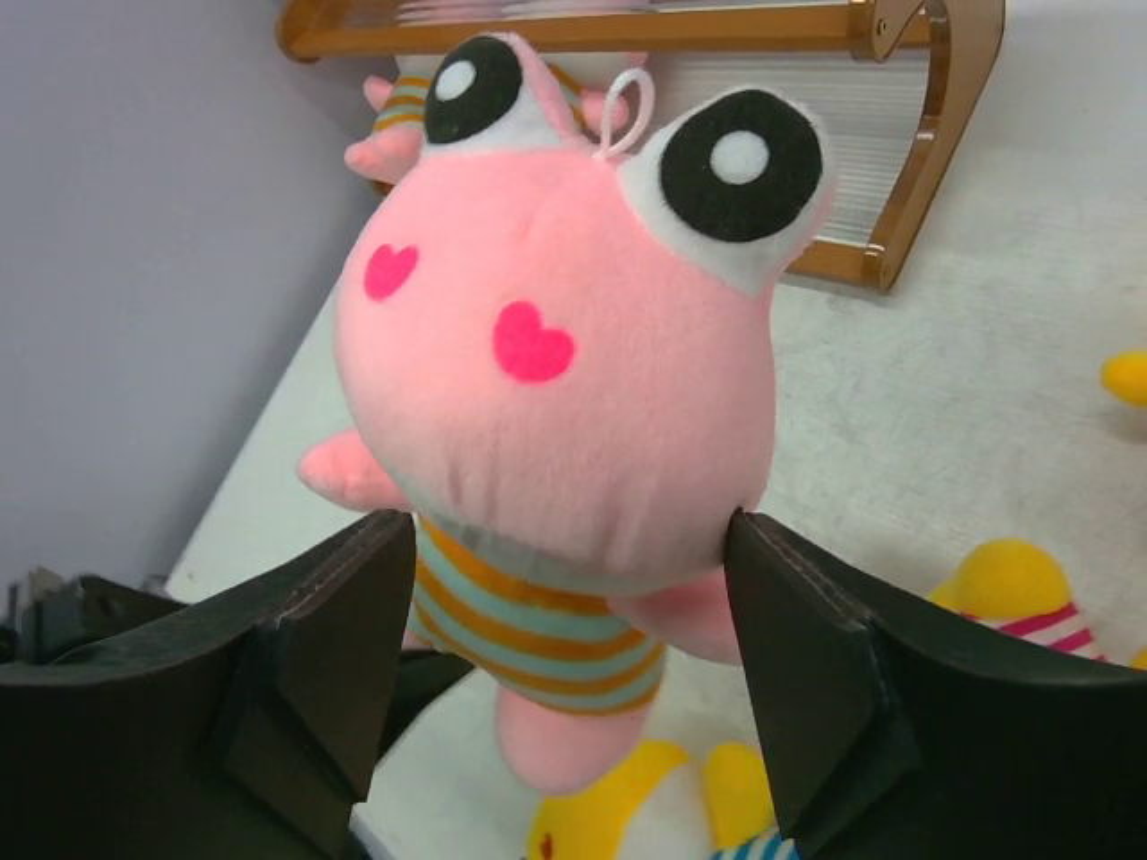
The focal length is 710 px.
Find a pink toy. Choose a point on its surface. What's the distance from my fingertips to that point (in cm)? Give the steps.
Where the fingertips would meet: at (555, 516), depth ~ 14.9 cm
Pink toy: at (556, 350), depth ~ 12.0 cm
Ahead = object depth - fingertip depth = 12.0 - 14.9 = -2.9 cm
Right of the fingertips ~ 0.1 cm
Down from the fingertips ~ -3.2 cm
Distance = sqrt(ahead**2 + right**2 + down**2) = sqrt((-2.9)**2 + 0.1**2 + (-3.2)**2) = 4.3 cm
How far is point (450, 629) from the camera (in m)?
0.20
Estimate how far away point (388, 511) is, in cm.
14.1
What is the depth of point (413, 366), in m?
0.13
